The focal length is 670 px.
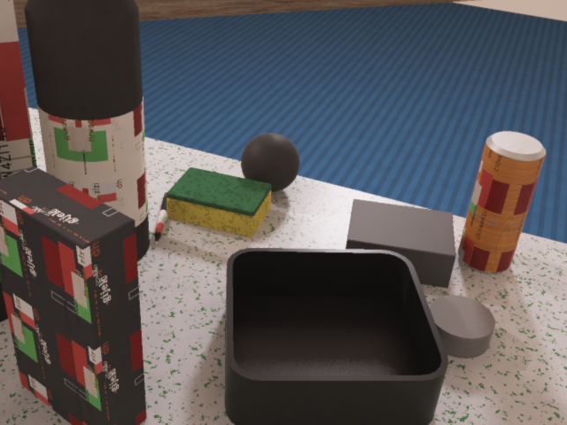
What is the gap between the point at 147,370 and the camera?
529mm

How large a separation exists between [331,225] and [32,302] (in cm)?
35.9

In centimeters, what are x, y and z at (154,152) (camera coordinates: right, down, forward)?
(-15.9, -7.4, 83.1)

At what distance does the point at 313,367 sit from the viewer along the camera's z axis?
539mm

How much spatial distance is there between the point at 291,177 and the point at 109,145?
9.36 inches

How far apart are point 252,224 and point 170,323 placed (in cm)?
14.9

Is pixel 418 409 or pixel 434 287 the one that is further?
pixel 434 287

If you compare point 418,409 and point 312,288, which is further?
point 312,288

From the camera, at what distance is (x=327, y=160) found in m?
2.629

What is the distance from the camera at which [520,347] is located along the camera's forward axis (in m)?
0.581

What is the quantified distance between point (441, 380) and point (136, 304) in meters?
0.221

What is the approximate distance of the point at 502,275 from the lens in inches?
26.23

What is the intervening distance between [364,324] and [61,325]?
26.7 cm

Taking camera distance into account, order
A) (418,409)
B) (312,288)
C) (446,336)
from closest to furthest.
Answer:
(418,409) → (446,336) → (312,288)

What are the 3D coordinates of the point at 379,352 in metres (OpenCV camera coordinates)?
(0.080, 0.116, 0.559)

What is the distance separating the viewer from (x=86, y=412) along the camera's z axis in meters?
0.455

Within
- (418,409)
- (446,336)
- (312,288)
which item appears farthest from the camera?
(312,288)

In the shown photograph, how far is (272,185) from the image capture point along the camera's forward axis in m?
0.739

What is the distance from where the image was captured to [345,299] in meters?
0.614

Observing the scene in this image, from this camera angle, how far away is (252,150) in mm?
736

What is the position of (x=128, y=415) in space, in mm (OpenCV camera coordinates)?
(-107, 141, 468)

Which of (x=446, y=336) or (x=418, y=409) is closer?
(x=418, y=409)

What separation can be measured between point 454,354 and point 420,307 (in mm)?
58
